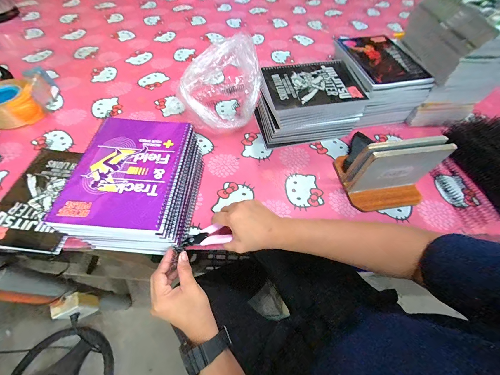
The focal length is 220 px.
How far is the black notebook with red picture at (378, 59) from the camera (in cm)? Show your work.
Endpoints: (335, 41), (433, 82)
Physical size ≈ 24.8 cm
Size in the image = sqrt((433 - 335)^2 + (82 - 41)^2) = 106 px
Depth = focal length * physical size / size in the image = 220 * 24.8 / 106 = 51.5 cm
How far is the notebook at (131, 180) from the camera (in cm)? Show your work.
Endpoints: (46, 220), (190, 126)
Physical size ≈ 26.1 cm
Size in the image = sqrt((190 - 46)^2 + (220 - 126)^2) = 172 px
Depth = focal length * physical size / size in the image = 220 * 26.1 / 172 = 33.4 cm
